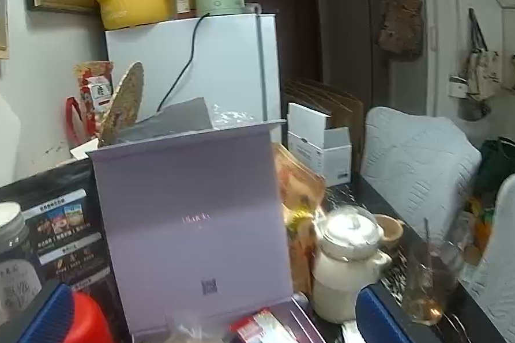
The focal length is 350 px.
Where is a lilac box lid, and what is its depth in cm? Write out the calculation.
Pixel: (192, 218)
Endpoints: (108, 243), (281, 208)
Size in the image = sqrt((281 - 108)^2 + (243 - 208)^2) = 177 px
True size: about 21.9 cm
Distance from the camera = focal length * true size / size in the image = 350 * 21.9 / 177 = 43.3 cm
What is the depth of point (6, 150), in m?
0.508
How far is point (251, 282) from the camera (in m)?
0.442
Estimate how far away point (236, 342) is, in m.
0.429
